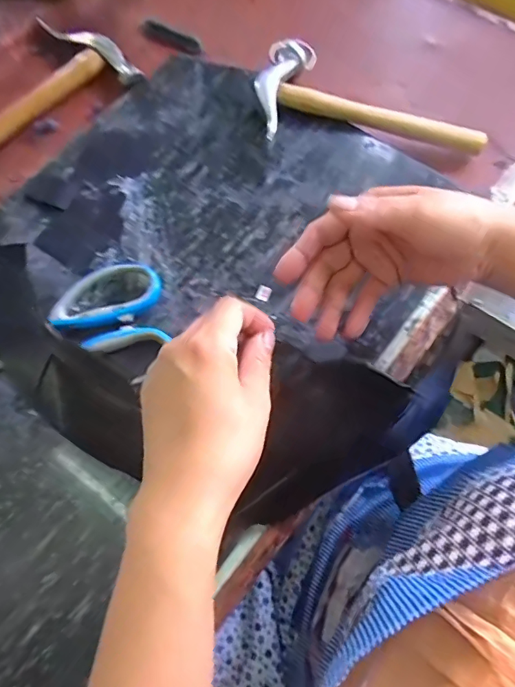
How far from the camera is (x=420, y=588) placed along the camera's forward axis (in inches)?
9.24

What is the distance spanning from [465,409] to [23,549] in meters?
0.973

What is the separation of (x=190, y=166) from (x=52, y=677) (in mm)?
400

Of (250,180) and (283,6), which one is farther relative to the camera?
(283,6)

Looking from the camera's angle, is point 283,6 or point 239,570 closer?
point 239,570

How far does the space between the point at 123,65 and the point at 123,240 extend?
0.610ft

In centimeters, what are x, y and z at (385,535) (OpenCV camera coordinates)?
(10.0, 15.0, 37.2)

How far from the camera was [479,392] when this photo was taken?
1087mm

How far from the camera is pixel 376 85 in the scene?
501mm

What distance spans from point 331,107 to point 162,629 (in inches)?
16.91

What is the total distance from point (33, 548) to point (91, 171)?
0.308 meters

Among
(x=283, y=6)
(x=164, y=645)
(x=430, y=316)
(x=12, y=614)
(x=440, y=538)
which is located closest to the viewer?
(x=164, y=645)

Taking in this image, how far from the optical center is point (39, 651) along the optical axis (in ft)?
1.012

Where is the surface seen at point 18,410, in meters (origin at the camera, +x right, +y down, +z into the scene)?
(-0.178, 0.050, 0.356)

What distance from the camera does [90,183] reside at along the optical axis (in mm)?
420

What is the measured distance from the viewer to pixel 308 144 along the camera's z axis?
17.46 inches

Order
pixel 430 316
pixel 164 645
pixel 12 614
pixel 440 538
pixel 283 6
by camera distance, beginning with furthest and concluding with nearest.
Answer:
pixel 283 6 → pixel 430 316 → pixel 12 614 → pixel 440 538 → pixel 164 645

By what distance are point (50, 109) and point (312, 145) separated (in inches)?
9.88

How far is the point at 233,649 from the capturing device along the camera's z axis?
411 millimetres

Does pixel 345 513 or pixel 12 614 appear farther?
pixel 345 513

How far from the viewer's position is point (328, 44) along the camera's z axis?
1.623 ft

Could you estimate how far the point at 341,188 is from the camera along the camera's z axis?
0.436m

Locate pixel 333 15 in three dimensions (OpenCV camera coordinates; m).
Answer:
(0.079, -0.339, 0.493)
